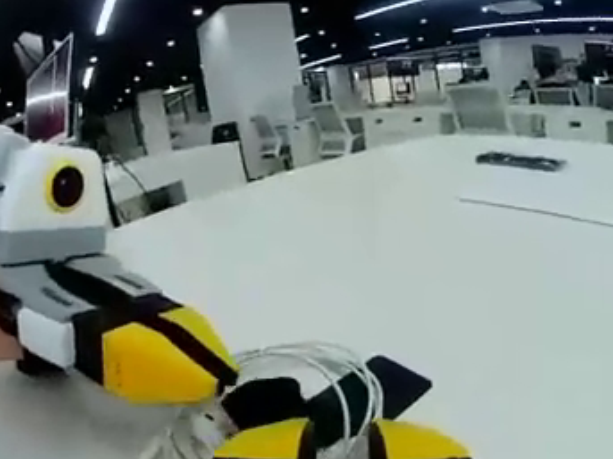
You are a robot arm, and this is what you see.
depth from camera for the black Velcro strap @ (388, 381)

15.1 centimetres

Which is further off, the surface at (358, 450) or the surface at (192, 329)?

The surface at (192, 329)

How far into the scene is the surface at (504, 349), counting from the camera?

15.6 centimetres

What is the distance between the camera and the surface at (90, 6)?

314.3 centimetres

Is the surface at (111, 34) or the surface at (140, 290) the nearer one?

The surface at (140, 290)

What's the camera's distance to the surface at (286, 79)?

464.9 centimetres

Work out how far the surface at (286, 79) is from the black Velcro strap @ (388, 381).

494.2 centimetres

